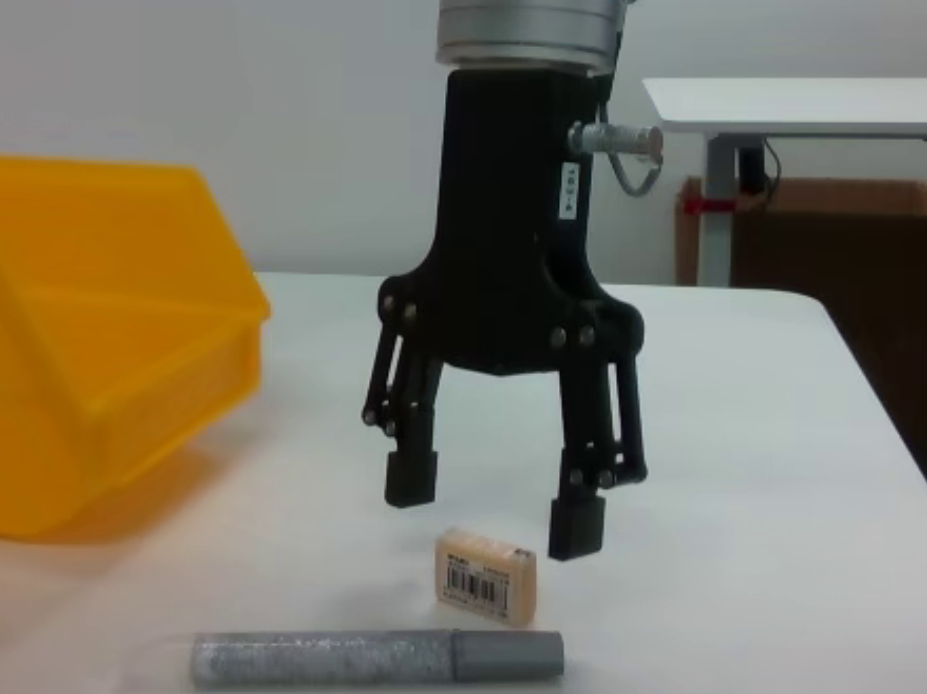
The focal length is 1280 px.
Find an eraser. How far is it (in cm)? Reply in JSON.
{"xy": [484, 579], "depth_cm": 41.5}
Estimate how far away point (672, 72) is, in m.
2.67
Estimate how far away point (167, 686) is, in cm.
38.6
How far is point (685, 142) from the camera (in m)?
2.72
